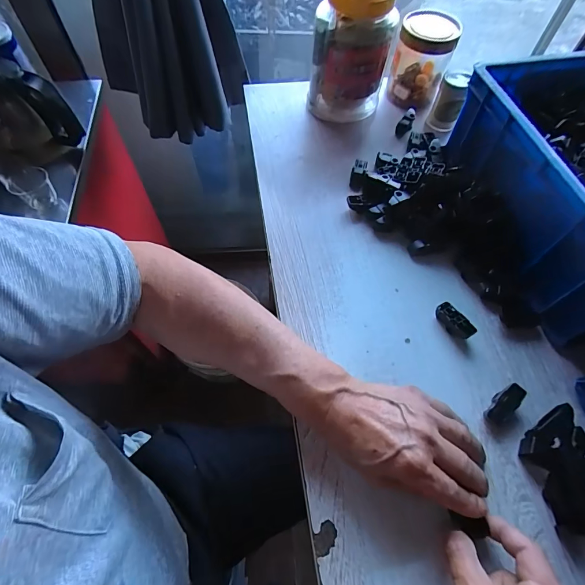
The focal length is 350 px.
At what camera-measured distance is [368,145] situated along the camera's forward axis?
57.2 cm

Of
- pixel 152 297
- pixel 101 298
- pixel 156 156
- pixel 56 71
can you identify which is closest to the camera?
pixel 101 298

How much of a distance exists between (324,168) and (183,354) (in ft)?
1.144

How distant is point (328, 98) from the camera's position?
1.803 feet

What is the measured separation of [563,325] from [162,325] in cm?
41.7

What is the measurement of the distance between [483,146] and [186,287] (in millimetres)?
396

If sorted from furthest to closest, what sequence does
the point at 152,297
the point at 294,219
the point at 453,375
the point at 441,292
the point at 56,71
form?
the point at 56,71 > the point at 294,219 > the point at 441,292 > the point at 453,375 > the point at 152,297

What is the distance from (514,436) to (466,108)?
40.8 centimetres

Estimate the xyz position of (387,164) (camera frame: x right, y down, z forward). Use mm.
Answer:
(137, -184, 510)

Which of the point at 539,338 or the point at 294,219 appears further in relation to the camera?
the point at 294,219

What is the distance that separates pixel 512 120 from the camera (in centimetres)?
40.6

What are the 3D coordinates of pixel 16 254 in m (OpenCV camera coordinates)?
(-0.182, -0.025, 0.231)

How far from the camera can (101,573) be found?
247 millimetres

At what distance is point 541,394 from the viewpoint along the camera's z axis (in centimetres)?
36.5

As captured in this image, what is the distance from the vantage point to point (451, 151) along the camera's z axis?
492 millimetres

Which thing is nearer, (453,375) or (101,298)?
(101,298)

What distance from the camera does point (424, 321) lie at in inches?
15.82

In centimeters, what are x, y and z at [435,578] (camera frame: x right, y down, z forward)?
(11.9, 23.8, 28.2)

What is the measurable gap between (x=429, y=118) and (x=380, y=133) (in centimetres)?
8.0

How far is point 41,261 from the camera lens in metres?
0.243

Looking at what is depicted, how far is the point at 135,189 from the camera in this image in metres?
0.838

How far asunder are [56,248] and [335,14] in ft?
1.482

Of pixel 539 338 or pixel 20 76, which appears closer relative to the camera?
pixel 539 338
